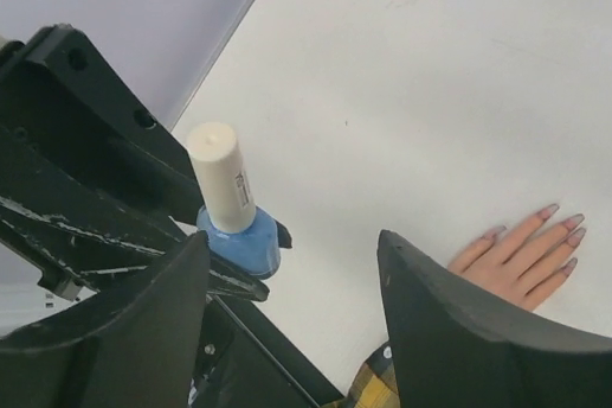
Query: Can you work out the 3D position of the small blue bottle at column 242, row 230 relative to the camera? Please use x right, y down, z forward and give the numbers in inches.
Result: (-0.8, 0.6, 6.6)
